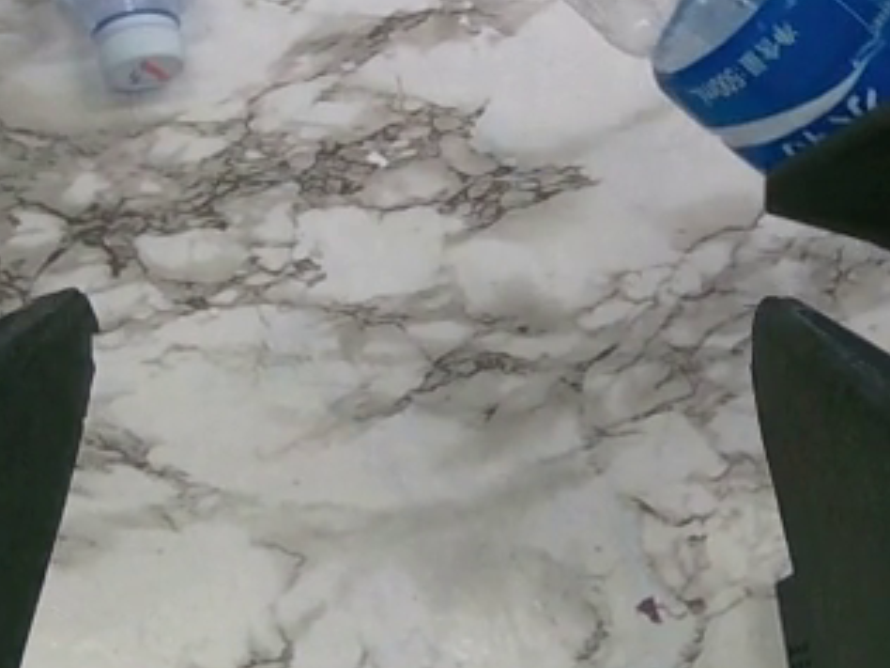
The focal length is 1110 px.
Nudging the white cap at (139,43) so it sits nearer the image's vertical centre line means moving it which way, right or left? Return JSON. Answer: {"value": "right"}
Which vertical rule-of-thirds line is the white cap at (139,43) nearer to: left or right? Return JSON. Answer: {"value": "left"}
